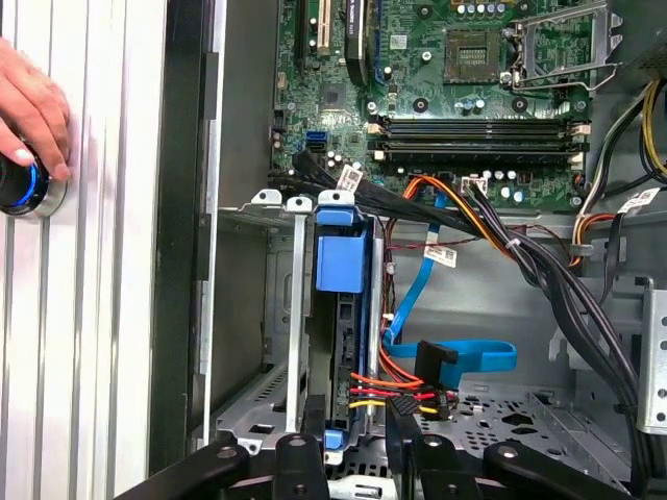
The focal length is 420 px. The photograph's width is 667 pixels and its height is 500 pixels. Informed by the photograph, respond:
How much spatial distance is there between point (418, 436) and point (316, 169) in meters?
0.198

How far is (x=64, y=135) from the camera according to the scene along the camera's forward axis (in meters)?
0.384

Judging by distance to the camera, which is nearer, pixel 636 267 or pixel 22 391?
pixel 636 267

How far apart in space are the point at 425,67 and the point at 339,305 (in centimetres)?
22.7

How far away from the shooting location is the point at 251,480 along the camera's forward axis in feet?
0.331

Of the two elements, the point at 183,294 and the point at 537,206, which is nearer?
the point at 183,294

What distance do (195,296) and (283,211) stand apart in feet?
0.195

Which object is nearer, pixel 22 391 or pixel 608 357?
pixel 608 357

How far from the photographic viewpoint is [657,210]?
0.732 feet

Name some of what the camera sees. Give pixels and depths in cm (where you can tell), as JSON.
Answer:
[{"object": "power cables", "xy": [392, 388]}, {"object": "disk", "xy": [342, 313], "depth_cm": 20.3}, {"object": "drive cage", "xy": [296, 313], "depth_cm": 20.2}]

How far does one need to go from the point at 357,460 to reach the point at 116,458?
11.44 inches

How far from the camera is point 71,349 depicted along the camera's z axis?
0.397 m

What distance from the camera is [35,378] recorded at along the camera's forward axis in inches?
15.88

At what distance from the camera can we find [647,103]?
286mm

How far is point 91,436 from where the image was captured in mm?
391

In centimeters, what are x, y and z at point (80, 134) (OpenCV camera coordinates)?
(-24.2, -11.6, 39.6)

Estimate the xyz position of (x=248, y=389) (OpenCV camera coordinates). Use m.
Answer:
(-0.056, 0.092, 0.282)

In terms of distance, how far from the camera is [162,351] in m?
0.192
